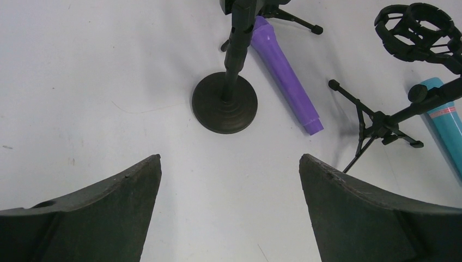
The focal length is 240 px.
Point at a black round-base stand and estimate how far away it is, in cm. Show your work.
Position in the image: (225, 117)
Opposite edges: (193, 95), (256, 111)
Size in the image = sqrt((256 - 193)**2 + (111 - 95)**2) = 65 px
Physical size ~ 10.6 cm
Depth = focal length * physical size / size in the image = 240 * 10.6 / 65 = 39.1 cm
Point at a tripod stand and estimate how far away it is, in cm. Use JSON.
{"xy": [427, 99], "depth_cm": 27.4}
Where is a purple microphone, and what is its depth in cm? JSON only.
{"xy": [265, 45], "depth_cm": 41.1}
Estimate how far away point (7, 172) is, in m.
0.32
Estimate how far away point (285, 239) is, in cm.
34.0
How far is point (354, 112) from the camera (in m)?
0.43
